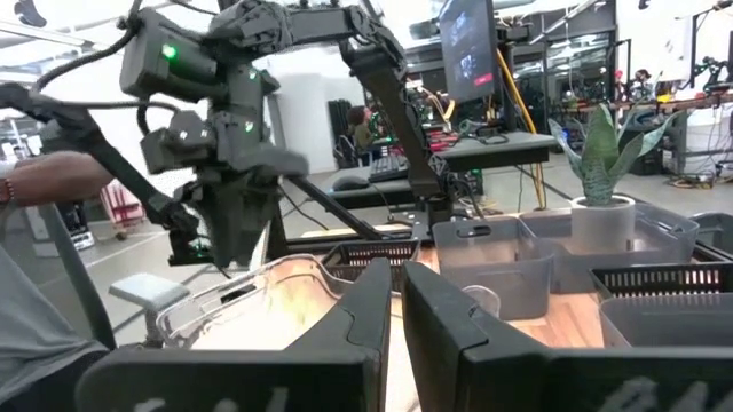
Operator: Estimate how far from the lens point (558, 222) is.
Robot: The camera is 67.0 cm from point (558, 222).
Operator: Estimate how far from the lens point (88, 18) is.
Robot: The camera is 394.8 cm from point (88, 18).
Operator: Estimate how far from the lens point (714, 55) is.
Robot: The camera is 376.2 cm from point (714, 55).
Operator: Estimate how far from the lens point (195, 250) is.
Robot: The camera is 88.9 cm from point (195, 250).
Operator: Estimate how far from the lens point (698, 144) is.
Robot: The camera is 374.6 cm from point (698, 144).
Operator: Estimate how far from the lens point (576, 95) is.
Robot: The camera is 441.3 cm from point (576, 95).
